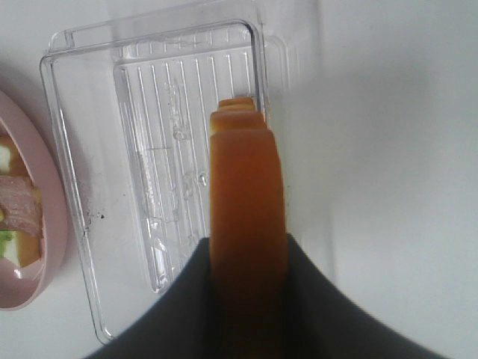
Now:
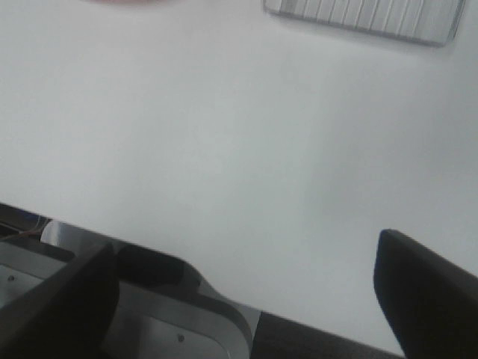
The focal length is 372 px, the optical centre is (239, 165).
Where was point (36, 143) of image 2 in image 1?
out of view
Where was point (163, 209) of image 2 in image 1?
out of view
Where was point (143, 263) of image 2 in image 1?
out of view
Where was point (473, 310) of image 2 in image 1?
on the gripper
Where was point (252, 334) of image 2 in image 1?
out of view
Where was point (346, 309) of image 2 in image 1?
out of view
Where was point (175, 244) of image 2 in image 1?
out of view
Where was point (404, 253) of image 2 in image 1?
on the gripper
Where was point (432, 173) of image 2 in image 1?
out of view
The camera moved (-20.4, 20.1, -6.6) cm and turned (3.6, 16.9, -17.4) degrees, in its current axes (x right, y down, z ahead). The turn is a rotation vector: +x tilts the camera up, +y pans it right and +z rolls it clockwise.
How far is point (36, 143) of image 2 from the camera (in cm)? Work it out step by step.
In image 1: out of view, so can't triangulate
Depth by eye ~ 36.9 cm
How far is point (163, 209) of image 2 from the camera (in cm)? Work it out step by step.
In image 1: out of view, so can't triangulate
Depth by eye ~ 35.0 cm
